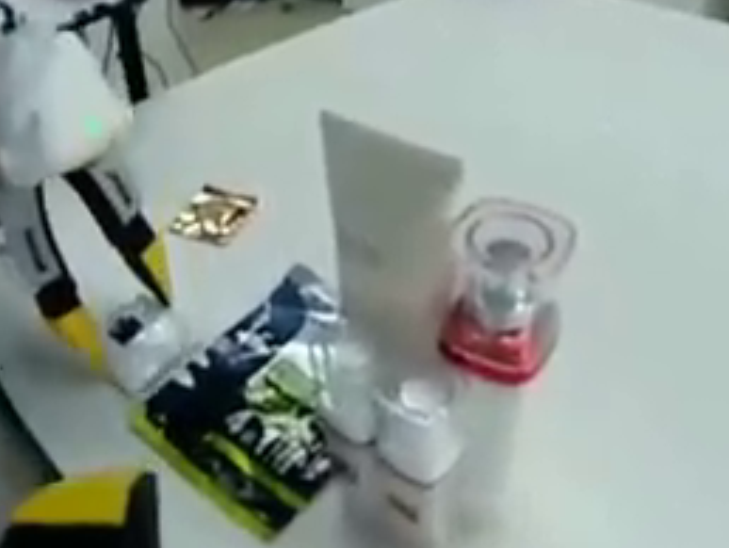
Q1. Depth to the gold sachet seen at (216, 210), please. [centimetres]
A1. 48.8 centimeters.

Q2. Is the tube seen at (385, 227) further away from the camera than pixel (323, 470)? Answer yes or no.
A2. No.

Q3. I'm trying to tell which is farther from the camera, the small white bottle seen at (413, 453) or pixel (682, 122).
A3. Pixel (682, 122).

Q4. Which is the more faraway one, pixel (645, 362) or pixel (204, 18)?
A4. Pixel (204, 18).

